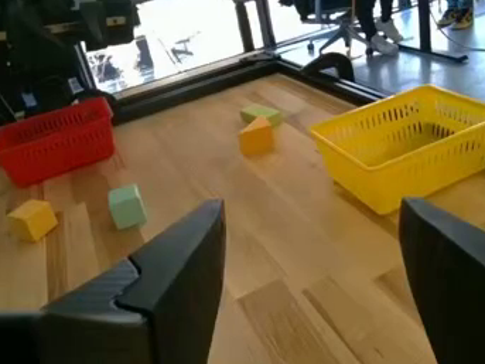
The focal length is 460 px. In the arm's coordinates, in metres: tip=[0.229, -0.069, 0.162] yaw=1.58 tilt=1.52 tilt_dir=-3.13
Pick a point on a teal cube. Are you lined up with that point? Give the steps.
Teal cube: at (126, 203)
Where the gripper would land, going straight down: below the picture
Gap right in the picture ≈ -0.185 m
Gap up in the picture ≈ 0.299 m
Picture right, in the arm's axes = (cos(yaw), sin(yaw)) = (cos(1.58), sin(1.58)) = (-0.009, 1.000)
Picture up, in the arm's axes = (-sin(yaw), cos(yaw)) = (-1.000, -0.009)
Move = gap right × picture right + gap up × picture up = -0.185 × (-0.009, 1.000) + 0.299 × (-1.000, -0.009) = (-0.297, -0.188) m
New position = tip + move = (0.229, -0.069) + (-0.297, -0.188) = (-0.068, -0.257) m
Distance to move = √((-0.297)² + (-0.188)²) = 0.352 m
Lined up (within 0.02 m)? 0.352 ≥ 0.02, so no
